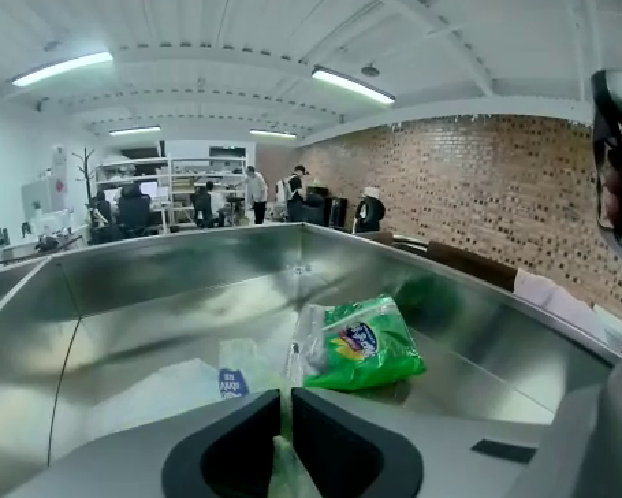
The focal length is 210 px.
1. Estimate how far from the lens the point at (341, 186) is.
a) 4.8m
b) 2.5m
a) 4.8m
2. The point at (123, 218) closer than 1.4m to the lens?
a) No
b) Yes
a) No
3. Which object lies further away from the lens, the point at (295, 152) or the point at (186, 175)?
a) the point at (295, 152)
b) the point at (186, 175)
a) the point at (295, 152)
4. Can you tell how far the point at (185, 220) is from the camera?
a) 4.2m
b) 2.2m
a) 4.2m
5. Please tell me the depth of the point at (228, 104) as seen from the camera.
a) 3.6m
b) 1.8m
a) 3.6m
